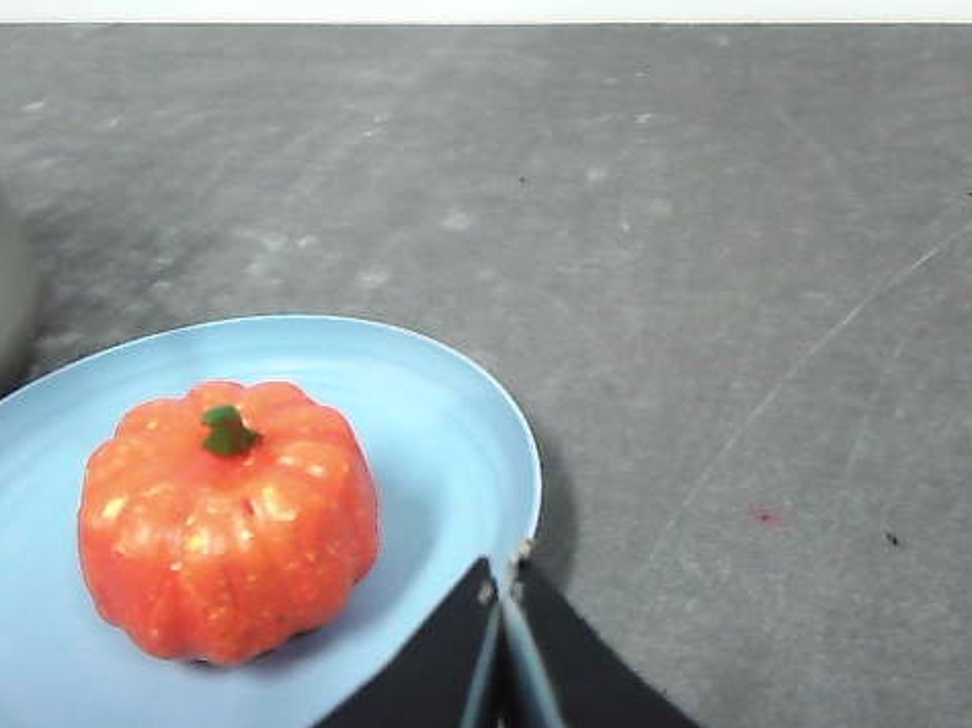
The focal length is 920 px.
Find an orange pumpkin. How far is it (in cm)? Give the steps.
Pixel: (228, 499)
Endpoints: (83, 568), (367, 474)
Size in the image = √((367 - 83)² + (568 - 474)²) = 299 px
Real size ≈ 7.5 cm
Depth = focal length × real size / size in the image = 920 × 7.5 / 299 = 23.1 cm
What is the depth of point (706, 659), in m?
0.25
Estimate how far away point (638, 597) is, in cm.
26.9
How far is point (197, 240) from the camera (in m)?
0.47
